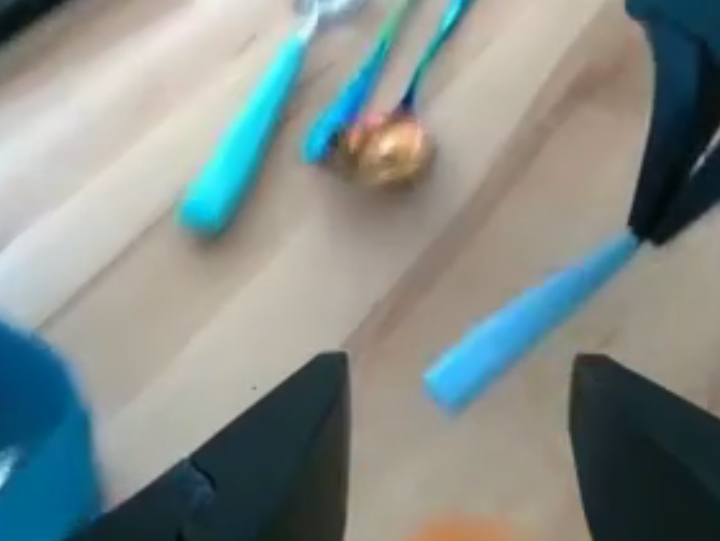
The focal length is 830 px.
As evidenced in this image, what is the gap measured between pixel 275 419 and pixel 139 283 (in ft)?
0.81

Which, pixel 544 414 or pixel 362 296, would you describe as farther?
pixel 362 296

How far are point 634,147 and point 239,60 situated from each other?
0.18 metres

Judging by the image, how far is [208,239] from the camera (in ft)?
1.08

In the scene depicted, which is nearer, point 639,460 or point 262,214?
point 639,460

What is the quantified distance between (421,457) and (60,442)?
115 millimetres

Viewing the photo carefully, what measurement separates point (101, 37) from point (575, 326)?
0.26m

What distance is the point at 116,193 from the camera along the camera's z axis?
0.34 meters

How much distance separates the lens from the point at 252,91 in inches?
14.83

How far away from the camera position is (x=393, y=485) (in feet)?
0.89

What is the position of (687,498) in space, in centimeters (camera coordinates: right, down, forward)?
(2.9, 2.0, 7.3)

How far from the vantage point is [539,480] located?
0.27m

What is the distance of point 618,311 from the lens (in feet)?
1.00

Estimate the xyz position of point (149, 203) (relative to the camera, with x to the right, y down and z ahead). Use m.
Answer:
(-0.086, -0.027, 0.342)

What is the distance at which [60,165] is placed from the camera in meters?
0.36

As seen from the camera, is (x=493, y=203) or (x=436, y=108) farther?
(x=436, y=108)

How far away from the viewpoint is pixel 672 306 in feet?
1.00

